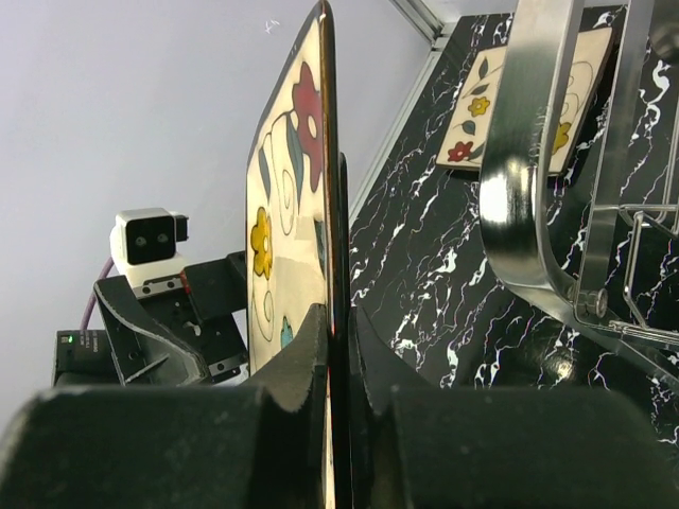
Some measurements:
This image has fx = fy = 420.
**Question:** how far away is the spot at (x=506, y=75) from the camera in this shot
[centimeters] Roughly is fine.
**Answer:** 14 cm

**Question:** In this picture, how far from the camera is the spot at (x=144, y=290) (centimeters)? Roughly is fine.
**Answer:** 33 cm

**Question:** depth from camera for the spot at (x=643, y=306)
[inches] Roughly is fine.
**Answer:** 17 in

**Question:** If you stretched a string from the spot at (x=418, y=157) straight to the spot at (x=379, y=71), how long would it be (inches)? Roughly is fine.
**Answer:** 8 in

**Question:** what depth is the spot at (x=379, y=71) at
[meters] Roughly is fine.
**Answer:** 0.81 m

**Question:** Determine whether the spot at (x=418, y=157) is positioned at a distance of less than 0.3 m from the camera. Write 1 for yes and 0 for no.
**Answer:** 0

